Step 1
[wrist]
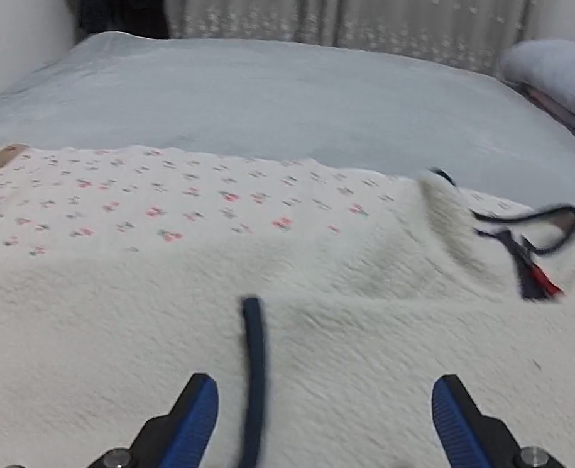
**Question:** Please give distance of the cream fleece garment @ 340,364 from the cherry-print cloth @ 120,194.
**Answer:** 0.261 m

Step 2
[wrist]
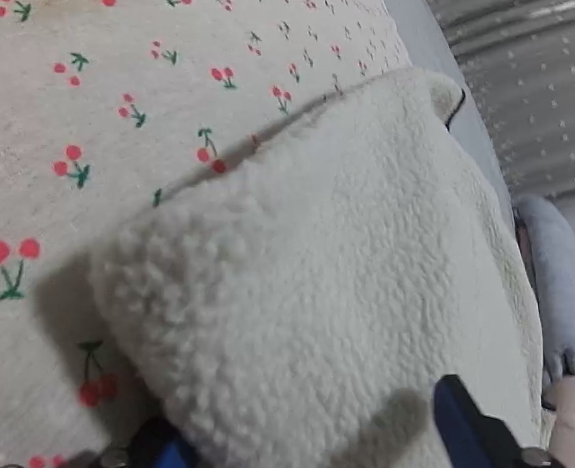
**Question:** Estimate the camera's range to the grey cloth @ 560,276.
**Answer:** 0.857 m

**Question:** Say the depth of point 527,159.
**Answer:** 2.080 m

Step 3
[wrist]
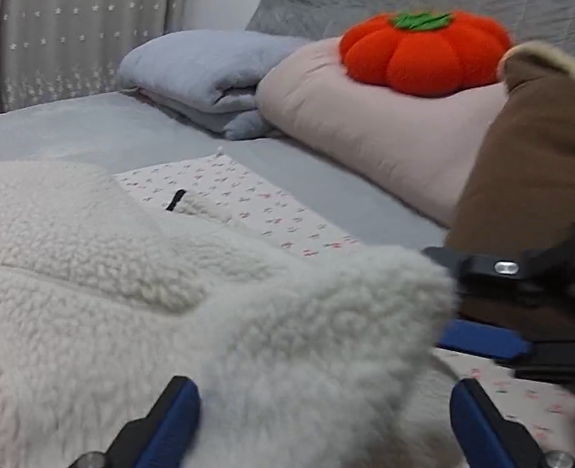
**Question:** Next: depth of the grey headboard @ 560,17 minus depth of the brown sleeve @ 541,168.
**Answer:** 0.372 m

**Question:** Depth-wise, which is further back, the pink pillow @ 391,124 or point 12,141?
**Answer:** Point 12,141

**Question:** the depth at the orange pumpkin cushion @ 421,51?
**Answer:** 0.627 m

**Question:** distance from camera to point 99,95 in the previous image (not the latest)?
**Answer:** 0.094 m

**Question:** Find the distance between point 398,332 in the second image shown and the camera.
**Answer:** 0.130 m

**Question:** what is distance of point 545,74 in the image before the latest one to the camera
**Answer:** 1.723 m

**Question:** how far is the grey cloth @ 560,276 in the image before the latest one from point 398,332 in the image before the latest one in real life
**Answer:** 1.014 m

